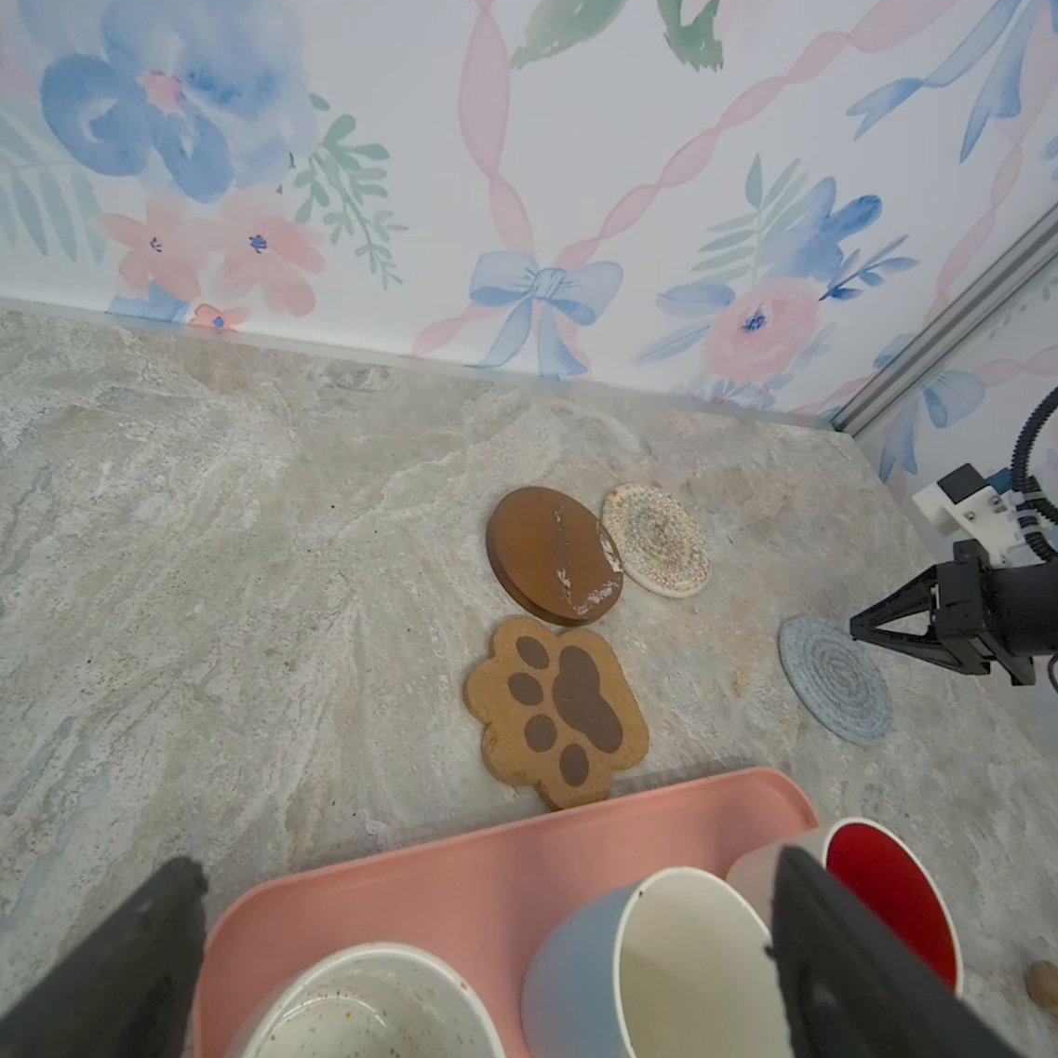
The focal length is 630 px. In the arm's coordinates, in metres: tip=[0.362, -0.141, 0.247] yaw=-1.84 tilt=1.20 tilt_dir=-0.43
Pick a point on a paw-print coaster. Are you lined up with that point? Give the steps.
Paw-print coaster: at (550, 695)
Spot straight below the gripper: (318, 983)
Error right in the image ≈ 0.134 m
Error up in the image ≈ 0.149 m
Image right, in the arm's axes = (cos(yaw), sin(yaw)) = (cos(-1.84), sin(-1.84)) = (-0.266, -0.964)
Image up, in the arm's axes = (-sin(yaw), cos(yaw)) = (0.964, -0.266)
Move = error right × image right + error up × image up = 0.134 × (-0.266, -0.964) + 0.149 × (0.964, -0.266) = (0.108, -0.169) m
Target = tip + move = (0.362, -0.141) + (0.108, -0.169) = (0.470, -0.310) m
Length of the move = √(0.108² + (-0.169)²) = 0.201 m
Lined up (within 0.02 m)? 0.201 ≥ 0.02, so no
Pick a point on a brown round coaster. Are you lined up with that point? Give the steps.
Brown round coaster: at (556, 564)
Spot straight below the gripper: (318, 983)
Error right in the image ≈ 0.143 m
Error up in the image ≈ 0.241 m
Image right, in the arm's axes = (cos(yaw), sin(yaw)) = (cos(-1.84), sin(-1.84)) = (-0.266, -0.964)
Image up, in the arm's axes = (-sin(yaw), cos(yaw)) = (0.964, -0.266)
Move = error right × image right + error up × image up = 0.143 × (-0.266, -0.964) + 0.241 × (0.964, -0.266) = (0.194, -0.202) m
Target = tip + move = (0.362, -0.141) + (0.194, -0.202) = (0.556, -0.343) m
Length of the move = √(0.194² + (-0.202)²) = 0.280 m
Lined up (within 0.02 m)? 0.280 ≥ 0.02, so no
